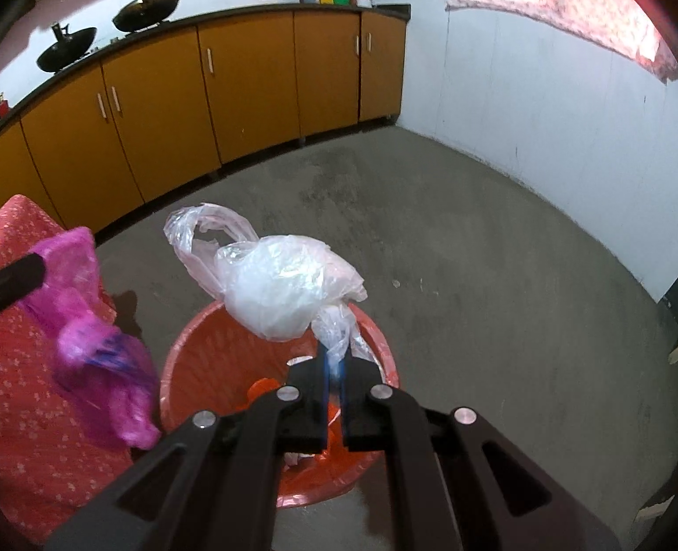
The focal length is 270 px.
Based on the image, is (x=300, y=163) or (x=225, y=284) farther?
(x=300, y=163)

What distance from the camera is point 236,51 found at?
72.7cm

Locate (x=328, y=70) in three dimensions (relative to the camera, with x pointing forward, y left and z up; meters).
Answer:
(1.029, 0.044, 0.986)

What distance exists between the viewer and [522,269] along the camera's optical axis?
73.3cm

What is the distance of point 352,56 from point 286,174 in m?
0.74

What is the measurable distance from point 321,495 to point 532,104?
1.52 meters

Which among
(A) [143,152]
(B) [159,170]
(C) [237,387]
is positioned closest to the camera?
(C) [237,387]

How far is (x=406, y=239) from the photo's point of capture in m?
0.81

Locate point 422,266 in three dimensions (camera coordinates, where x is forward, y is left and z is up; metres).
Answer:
(0.742, -0.237, 0.027)

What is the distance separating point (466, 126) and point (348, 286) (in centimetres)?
152.5

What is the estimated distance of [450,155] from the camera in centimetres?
127.2

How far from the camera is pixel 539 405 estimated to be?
456 mm

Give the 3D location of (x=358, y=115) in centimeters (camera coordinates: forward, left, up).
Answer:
(132.6, -11.3, 89.6)

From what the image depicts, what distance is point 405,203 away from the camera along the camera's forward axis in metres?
0.94

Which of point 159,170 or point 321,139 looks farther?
point 321,139

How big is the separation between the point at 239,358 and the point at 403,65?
173.0cm

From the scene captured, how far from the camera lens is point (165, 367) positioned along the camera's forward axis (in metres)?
0.26

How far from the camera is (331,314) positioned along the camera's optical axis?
0.11 meters

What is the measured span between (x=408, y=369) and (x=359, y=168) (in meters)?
0.89

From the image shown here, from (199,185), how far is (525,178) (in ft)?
5.25

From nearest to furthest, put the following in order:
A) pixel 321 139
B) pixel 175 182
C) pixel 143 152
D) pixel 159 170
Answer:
pixel 143 152, pixel 159 170, pixel 175 182, pixel 321 139

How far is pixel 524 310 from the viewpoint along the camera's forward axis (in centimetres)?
63.2

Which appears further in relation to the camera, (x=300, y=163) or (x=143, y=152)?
(x=300, y=163)
